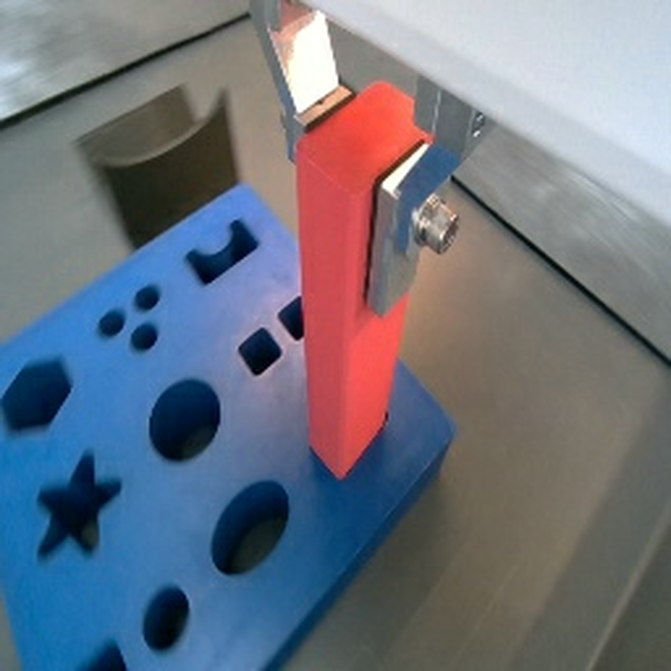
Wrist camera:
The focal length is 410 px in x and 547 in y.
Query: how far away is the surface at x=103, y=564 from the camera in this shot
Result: It's about 21.0 centimetres away.
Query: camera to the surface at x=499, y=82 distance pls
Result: It's about 7.3 centimetres away.
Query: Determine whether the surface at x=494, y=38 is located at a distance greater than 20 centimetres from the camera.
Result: no
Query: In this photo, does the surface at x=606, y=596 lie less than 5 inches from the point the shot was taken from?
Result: no
